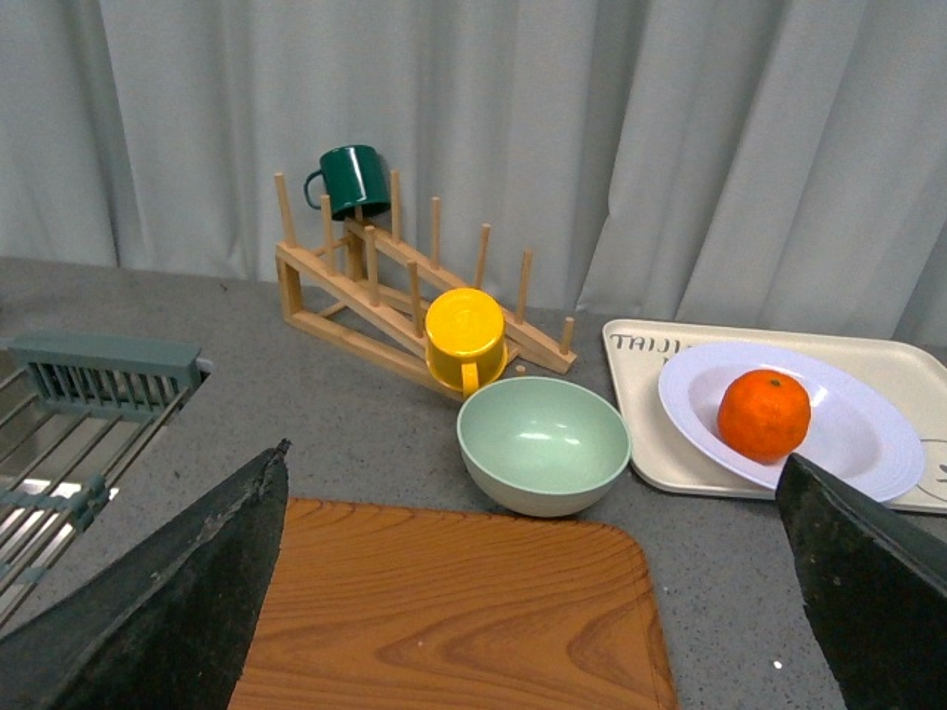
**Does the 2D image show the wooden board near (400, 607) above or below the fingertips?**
below

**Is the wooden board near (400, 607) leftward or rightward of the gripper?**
left

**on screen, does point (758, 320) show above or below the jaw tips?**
above

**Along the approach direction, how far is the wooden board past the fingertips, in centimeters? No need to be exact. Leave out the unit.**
18

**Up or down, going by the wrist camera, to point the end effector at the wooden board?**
down

